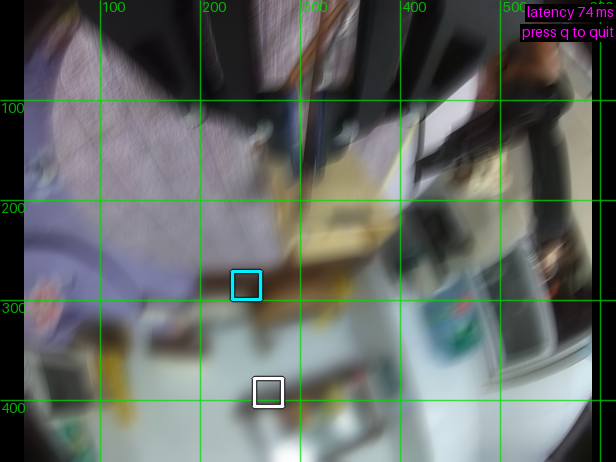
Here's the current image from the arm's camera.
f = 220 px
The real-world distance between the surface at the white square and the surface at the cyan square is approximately 659 mm.
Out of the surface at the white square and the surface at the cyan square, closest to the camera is the surface at the cyan square.
